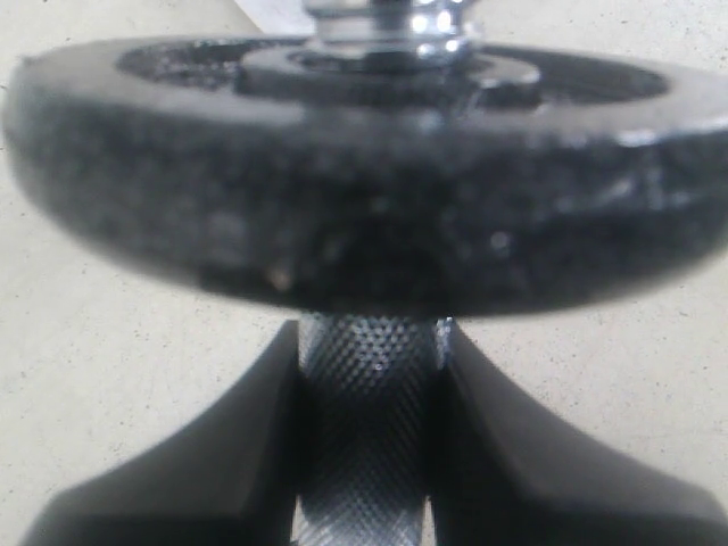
1. Please tell me whether the spot at <706, 477> or the spot at <562, 21> is farther from the camera.
The spot at <562, 21>
2. Depth estimate for the spot at <175, 307>, please. A rough figure will do. Say it as you would aloud.
Twenty-five centimetres
3. Tell me which of the spot at <404, 429> and the spot at <242, 367> sits nearer to the lens.
The spot at <404, 429>
4. How far is the spot at <562, 21> from the spot at <175, 307>? A rough figure will do. Say it as you would aloud.
Twenty-three centimetres
5. Using depth, how far is the spot at <404, 429> from the spot at <498, 31>? A rough figure will do. Say it as you would aloud.
Twenty-four centimetres
6. Guess how far the spot at <498, 31> is from the lens. A rough figure will do. Say it as you would aloud.
Twenty-eight centimetres
7. What is the depth value of the spot at <42, 57>? A rough figure will do. Say it as you would aloud.
Twenty-nine centimetres
8. How far is the spot at <42, 57> away from the spot at <706, 477>? A rough figure will do. Say it as you would aloud.
Thirty-six centimetres
